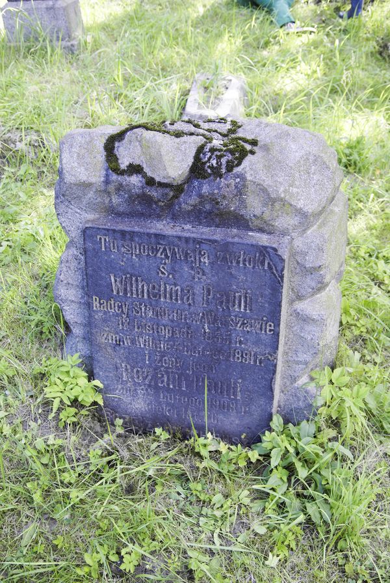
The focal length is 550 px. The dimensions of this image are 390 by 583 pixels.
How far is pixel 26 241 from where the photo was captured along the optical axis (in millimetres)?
3211

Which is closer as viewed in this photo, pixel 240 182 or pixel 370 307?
pixel 240 182

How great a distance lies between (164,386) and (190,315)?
37 cm

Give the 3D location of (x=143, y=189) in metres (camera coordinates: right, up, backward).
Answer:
(-0.19, 0.37, -2.01)

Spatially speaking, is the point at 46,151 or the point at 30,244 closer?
the point at 30,244

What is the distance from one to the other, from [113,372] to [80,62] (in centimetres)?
317

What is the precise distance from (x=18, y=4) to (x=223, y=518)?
448 cm

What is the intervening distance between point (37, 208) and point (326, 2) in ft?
12.6

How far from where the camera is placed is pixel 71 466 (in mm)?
2219

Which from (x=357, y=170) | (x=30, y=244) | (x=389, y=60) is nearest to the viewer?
(x=30, y=244)

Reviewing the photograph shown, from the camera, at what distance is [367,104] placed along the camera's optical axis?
4359mm

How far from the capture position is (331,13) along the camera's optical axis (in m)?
5.29

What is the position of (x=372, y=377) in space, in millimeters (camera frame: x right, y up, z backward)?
(756, -368, -2359)

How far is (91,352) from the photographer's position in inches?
95.0

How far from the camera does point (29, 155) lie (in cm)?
387

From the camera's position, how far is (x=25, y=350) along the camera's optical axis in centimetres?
262

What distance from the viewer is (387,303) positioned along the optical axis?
9.02ft

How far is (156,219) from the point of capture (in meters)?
2.06

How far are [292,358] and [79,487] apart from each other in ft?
3.16

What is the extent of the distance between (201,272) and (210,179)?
0.34 meters

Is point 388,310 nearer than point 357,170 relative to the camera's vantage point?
Yes

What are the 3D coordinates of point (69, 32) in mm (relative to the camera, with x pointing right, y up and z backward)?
(-1060, 2178, -4660)

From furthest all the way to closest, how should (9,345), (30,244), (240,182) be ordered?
(30,244)
(9,345)
(240,182)
